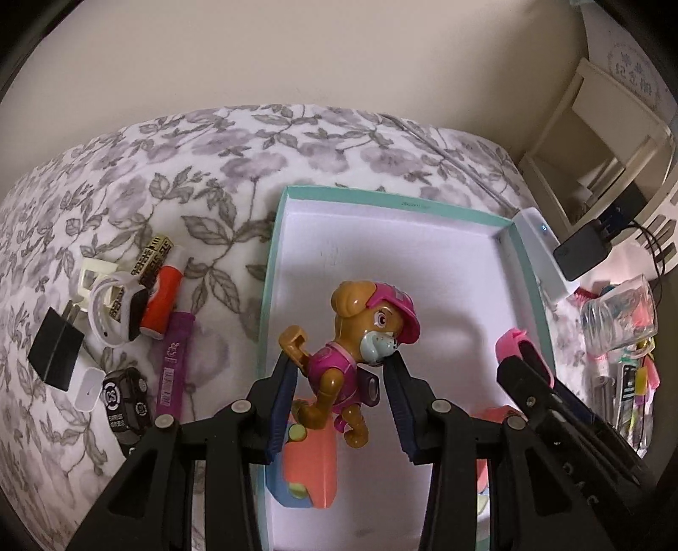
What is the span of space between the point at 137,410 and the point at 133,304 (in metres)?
0.072

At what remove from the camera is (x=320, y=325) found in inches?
7.00

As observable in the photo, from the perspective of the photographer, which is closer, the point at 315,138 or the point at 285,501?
the point at 285,501

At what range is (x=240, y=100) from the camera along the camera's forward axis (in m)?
0.296

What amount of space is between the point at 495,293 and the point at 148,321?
28.2 centimetres

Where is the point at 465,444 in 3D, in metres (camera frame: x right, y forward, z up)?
(0.035, 0.057, -0.042)

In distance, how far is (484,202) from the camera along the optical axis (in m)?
0.268

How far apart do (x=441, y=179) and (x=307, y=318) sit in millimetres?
226

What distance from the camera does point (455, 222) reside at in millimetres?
225

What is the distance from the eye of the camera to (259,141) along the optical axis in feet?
0.853

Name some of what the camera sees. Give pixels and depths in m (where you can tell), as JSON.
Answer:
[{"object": "purple stick", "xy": [173, 364], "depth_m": 0.144}, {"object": "pink cap", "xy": [406, 315], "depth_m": 0.112}, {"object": "pink watch", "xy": [525, 352]}, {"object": "black plug", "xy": [55, 347]}, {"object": "black toy car", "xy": [125, 402]}, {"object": "orange tube", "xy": [163, 305], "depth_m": 0.151}]

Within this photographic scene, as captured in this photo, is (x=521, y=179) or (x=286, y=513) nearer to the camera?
(x=286, y=513)

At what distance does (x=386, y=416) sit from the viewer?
156 mm

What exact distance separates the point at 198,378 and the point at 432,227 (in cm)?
23.2

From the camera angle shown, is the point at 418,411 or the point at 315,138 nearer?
the point at 418,411

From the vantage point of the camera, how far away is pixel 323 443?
0.127 m

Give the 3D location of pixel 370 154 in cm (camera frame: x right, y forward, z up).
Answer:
(3.7, 26.9, 15.8)

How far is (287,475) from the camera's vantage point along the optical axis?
0.117 meters
